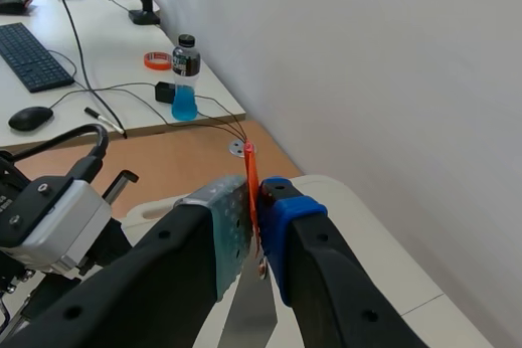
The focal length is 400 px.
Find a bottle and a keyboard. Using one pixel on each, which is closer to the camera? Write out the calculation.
Bottle: pixel (185, 58), depth ≈ 94.2 cm
Keyboard: pixel (29, 59), depth ≈ 108.8 cm
Depths: 94.2 < 108.8
Answer: bottle
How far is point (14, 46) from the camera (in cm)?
112.2
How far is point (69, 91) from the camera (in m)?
1.042
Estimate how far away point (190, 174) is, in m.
0.915
